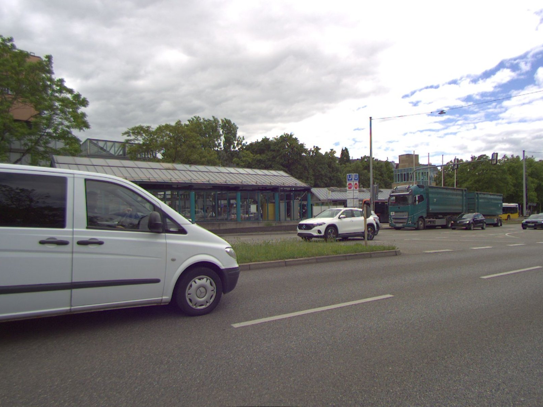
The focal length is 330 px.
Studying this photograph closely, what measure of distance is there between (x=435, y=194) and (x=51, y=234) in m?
32.7

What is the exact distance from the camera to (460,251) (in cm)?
1115

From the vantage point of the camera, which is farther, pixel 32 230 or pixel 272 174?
pixel 272 174

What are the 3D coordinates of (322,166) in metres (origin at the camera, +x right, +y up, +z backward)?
(10.43, 7.37, -68.54)

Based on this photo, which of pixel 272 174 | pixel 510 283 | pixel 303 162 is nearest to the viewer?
pixel 510 283

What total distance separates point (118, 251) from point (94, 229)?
366 millimetres

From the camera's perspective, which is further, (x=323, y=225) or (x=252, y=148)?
(x=252, y=148)

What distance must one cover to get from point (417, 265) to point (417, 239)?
763 cm

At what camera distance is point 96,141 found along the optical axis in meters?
32.5

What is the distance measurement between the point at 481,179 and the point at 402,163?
20.9 meters

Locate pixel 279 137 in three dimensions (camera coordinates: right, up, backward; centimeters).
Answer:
(153, 1249, -6583)

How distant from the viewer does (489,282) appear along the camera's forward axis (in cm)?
673

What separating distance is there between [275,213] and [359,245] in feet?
51.5

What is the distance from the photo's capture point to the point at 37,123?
22742 millimetres

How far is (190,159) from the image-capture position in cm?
3622

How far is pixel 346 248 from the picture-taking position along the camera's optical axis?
9804 millimetres

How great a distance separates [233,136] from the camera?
67.7 m

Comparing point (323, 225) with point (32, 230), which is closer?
point (32, 230)

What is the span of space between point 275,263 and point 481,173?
7641 centimetres

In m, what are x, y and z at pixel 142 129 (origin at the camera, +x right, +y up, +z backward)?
(-11.56, 6.33, -29.69)

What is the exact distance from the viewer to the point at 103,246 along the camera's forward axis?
387cm

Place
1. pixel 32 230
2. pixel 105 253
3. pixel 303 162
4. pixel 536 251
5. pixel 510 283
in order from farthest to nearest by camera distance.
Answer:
pixel 303 162 > pixel 536 251 > pixel 510 283 > pixel 105 253 > pixel 32 230

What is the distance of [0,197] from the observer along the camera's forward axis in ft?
11.2
